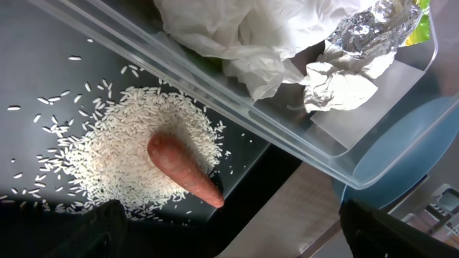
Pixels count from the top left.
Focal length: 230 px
> How far should the jaws open to grab the orange carrot, in centimeters?
2.4 cm
> Not the pixel distance, the real one: how far is the foil scrap at (369, 25) from the orange carrot at (183, 170), in centimeters?
16.9 cm
> the depth at the orange carrot, in centimeters?
19.2 cm
